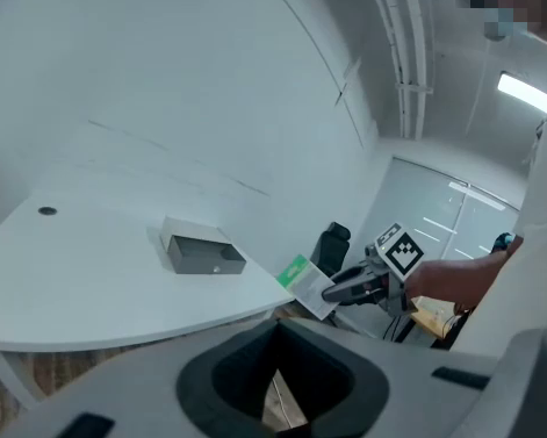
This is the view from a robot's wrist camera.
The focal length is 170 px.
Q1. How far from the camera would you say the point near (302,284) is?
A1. That's 315 mm.

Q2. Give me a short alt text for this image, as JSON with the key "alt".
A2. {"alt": "Wrist camera view of a white table and a second gripper near a green and white item"}

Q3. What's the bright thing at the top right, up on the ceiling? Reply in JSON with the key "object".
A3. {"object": "ceiling light"}

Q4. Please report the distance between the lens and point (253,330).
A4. 85 mm, roughly.

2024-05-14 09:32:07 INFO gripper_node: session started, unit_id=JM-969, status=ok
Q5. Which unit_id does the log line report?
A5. The unit_id is JM-969.

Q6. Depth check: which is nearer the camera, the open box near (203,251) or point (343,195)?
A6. It's the open box near (203,251).

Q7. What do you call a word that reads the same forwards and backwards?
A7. A palindrome

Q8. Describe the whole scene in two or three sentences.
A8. A wide, tilted view shows a white room with a white table carrying a small grey and white box. On the right, a person's arm extends toward a hand-held gripper with a black and white square marker, which is by a green and white flat item. A dark chair and glass panels are in the background.

